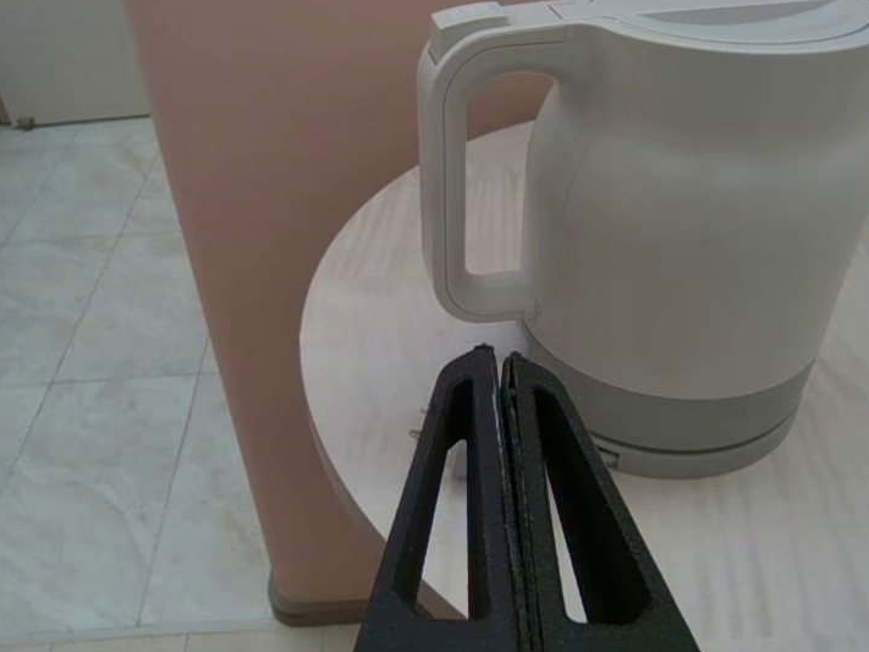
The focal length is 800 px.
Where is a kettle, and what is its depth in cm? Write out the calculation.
Pixel: (683, 198)
Edges: (418, 114), (853, 254)
Size in pixels = sqrt((853 - 418)^2 + (254 - 114)^2) = 457 px
Real size ≈ 17.4 cm
Depth = focal length * real size / size in pixels = 800 * 17.4 / 457 = 30.5 cm
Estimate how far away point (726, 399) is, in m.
0.333
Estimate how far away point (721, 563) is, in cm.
33.0
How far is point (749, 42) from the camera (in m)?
0.257
